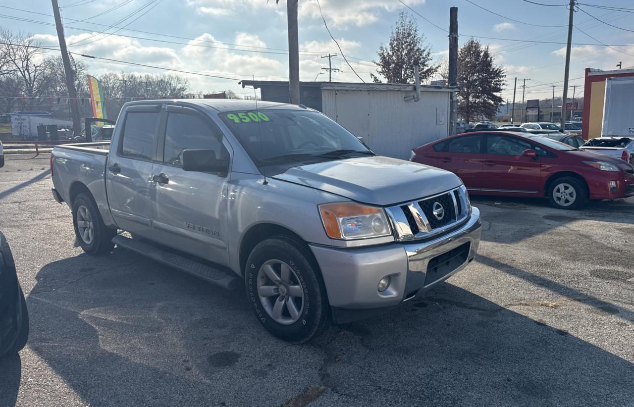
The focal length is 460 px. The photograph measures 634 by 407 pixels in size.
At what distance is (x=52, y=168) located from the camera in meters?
6.64

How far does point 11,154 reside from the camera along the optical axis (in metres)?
27.0

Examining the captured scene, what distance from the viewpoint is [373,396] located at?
2904mm

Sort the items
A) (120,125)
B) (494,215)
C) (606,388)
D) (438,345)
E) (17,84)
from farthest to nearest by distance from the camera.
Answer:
(17,84) > (494,215) > (120,125) > (438,345) > (606,388)

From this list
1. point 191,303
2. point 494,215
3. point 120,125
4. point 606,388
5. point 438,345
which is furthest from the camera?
point 494,215

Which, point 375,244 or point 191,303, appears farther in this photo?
point 191,303

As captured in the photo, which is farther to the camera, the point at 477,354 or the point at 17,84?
the point at 17,84

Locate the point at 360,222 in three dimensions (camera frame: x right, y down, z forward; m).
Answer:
(0.30, 0.13, 3.21)

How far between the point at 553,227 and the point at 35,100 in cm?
7804

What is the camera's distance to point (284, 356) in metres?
3.43

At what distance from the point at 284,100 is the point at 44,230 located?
8908 millimetres

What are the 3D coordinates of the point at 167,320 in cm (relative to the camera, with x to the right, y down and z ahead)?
(-131, 103, 405)

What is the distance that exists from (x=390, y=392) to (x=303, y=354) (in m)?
0.78

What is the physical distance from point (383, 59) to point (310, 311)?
3075cm

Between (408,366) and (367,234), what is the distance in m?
0.97

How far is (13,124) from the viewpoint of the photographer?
4522 cm

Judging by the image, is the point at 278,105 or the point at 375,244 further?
the point at 278,105

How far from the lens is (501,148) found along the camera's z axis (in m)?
9.20

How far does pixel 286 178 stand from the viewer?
3.62 m

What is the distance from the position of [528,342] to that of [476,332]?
380mm

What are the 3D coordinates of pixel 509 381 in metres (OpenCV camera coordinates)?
(1.26, 1.16, 3.01)

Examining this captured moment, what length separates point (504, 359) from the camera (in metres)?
3.29

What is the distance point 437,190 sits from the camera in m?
3.70
